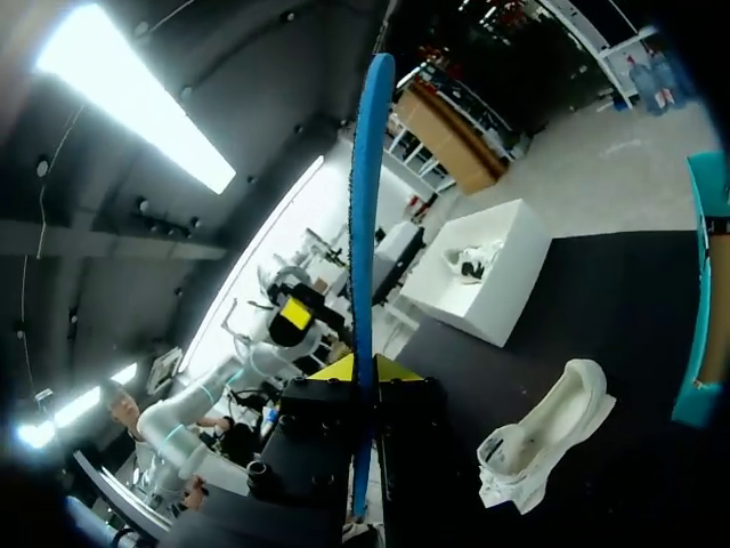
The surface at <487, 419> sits 0.35 m from the camera.
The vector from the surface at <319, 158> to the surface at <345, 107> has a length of 1.21 m.
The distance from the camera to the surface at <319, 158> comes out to 4.59 m.
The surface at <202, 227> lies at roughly 3.56 m from the camera.
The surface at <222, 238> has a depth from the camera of 4.32 m.
